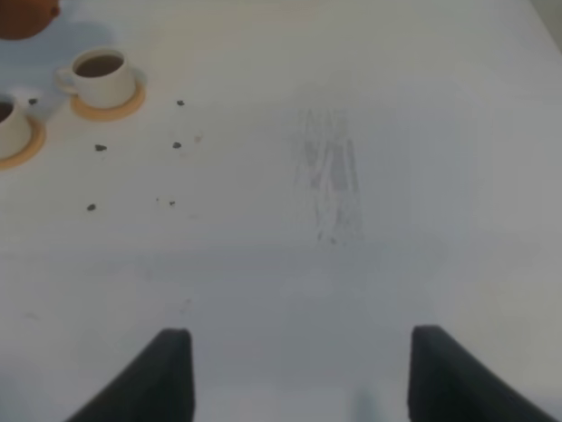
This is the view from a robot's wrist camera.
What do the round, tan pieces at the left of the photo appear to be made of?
Possibly wood or cork.
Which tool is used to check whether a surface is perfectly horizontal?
A spirit level.
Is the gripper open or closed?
It is open.
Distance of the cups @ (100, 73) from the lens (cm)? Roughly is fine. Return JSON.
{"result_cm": 54}
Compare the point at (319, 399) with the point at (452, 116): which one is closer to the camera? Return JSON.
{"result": "point at (319, 399)"}
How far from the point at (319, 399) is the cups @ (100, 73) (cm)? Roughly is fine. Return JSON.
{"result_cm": 38}
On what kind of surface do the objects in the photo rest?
They rest on a smooth, pale tabletop.
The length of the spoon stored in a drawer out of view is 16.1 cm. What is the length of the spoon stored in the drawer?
The spoon is 16.1 cm long.
